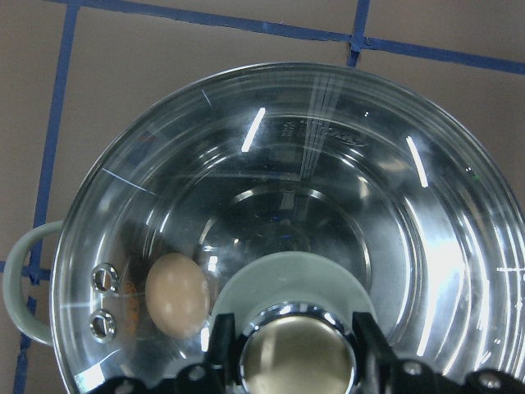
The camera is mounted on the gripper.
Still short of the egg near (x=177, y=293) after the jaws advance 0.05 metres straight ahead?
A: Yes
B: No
A

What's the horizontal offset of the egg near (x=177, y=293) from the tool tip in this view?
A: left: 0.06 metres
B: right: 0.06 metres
A

